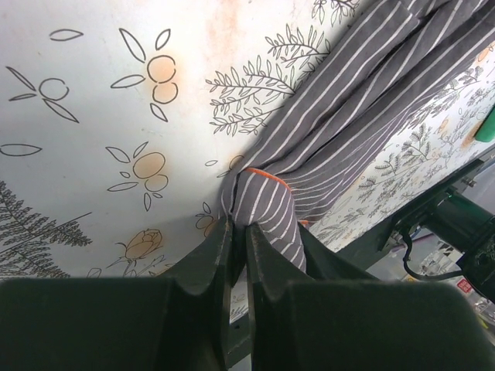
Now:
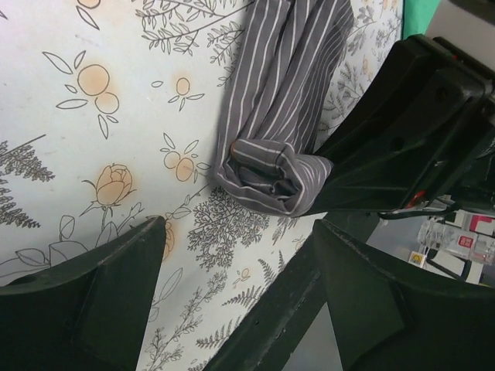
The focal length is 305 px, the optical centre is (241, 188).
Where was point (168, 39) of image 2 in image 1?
[236, 123]
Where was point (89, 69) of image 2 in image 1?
[147, 156]
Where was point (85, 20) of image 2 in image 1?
[155, 115]
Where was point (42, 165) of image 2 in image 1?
[83, 234]
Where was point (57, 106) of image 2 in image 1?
[108, 189]
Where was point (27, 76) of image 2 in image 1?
[86, 168]
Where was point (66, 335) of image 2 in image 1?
on the gripper
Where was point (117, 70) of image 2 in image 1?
[175, 155]
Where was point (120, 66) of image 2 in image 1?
[178, 152]
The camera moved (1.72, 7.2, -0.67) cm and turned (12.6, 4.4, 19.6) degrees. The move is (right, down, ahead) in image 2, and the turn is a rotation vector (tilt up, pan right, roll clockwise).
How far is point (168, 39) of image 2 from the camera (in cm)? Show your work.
Same point in image 1: (236, 123)
Lens distortion: small
Corrected for the turn = (236, 123) rotated by (-12.6, -4.4, -19.6) degrees = (203, 199)
Parallax in y = 199 − 39 = 160 px
Pixels from centre = 199 − 188 = 11 px
Depth = (focal length × move down − pixels from centre × move ahead) ÷ parallax = (305 × 7.2 − 11 × (-0.67)) ÷ 160 = (2196 − (-7.37)) ÷ 160 = 2203.37 ÷ 160 = 13.8 cm
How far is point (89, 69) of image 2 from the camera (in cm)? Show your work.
Same point in image 1: (147, 156)
Lens distortion: small
Corrected for the turn = (147, 156) rotated by (-12.6, -4.4, -19.6) degrees = (126, 261)
Parallax in y = 261 − 69 = 192 px
Pixels from centre = 261 − 188 = 73 px
Depth = (focal length × move down − pixels from centre × move ahead) ÷ parallax = (305 × 7.2 − 73 × (-0.67)) ÷ 192 = (2196 − (-48.91)) ÷ 192 = 2244.91 ÷ 192 = 11.7 cm
